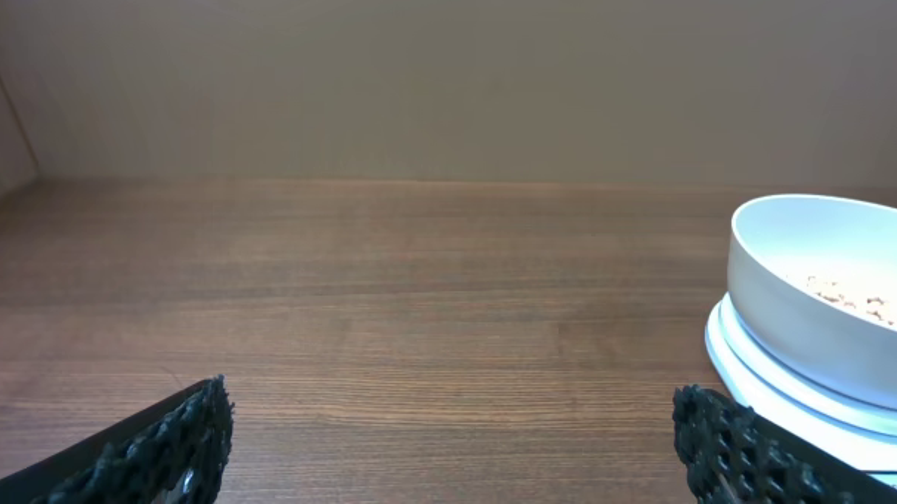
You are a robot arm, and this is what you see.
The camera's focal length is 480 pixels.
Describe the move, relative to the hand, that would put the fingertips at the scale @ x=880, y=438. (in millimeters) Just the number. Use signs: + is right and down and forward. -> 226, 138, 114
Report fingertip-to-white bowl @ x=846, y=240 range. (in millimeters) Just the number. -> 376
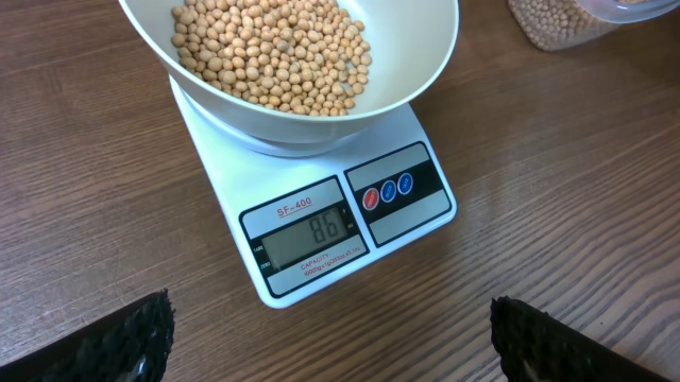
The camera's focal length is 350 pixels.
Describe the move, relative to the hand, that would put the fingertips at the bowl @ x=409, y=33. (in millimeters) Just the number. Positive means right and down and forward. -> 43, -67, 165
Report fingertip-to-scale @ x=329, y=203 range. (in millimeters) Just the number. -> 130
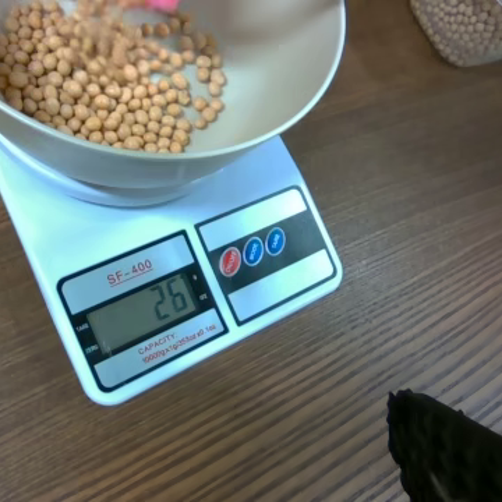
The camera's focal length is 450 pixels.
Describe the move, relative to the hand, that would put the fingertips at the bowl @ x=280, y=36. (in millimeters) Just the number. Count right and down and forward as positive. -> 44, -70, 168
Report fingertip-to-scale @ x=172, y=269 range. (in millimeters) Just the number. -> 129
